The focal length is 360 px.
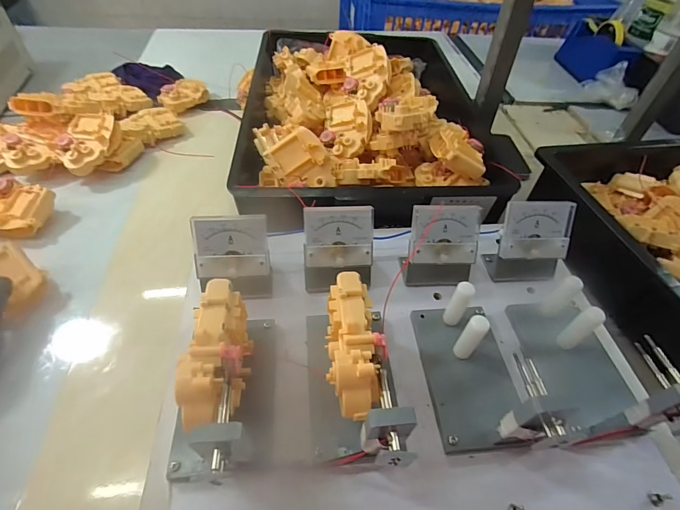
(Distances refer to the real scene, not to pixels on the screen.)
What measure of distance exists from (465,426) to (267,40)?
0.69 meters

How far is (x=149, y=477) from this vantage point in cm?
25.2

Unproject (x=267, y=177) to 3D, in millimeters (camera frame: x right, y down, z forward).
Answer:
(-93, -100, 463)

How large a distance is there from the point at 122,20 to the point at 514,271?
2533mm

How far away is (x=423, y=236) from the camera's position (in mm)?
344

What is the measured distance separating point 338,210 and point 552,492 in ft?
0.89

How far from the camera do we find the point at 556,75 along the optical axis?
3.139 feet

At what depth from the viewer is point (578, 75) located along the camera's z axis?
918 mm

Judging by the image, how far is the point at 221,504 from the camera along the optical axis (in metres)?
0.24

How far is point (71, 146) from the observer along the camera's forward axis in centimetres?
51.4

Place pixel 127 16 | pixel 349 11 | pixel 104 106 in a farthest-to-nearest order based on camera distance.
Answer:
pixel 127 16 > pixel 349 11 > pixel 104 106

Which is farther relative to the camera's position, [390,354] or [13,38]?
[13,38]

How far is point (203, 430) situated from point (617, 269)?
17.74 inches

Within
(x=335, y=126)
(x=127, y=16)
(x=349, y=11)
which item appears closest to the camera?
(x=335, y=126)

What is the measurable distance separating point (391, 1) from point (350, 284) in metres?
1.05

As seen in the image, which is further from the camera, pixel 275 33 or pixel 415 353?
pixel 275 33

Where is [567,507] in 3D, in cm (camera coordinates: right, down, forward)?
(15.9, 17.7, 25.3)

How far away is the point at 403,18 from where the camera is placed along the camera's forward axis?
1.07 metres

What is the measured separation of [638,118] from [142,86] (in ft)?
2.98

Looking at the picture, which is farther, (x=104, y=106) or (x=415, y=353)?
(x=104, y=106)

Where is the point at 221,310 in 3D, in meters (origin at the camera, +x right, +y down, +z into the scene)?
(-0.083, 0.039, 0.251)

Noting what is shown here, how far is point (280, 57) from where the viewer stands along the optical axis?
60.9 cm

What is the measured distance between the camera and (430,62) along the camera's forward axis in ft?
2.50
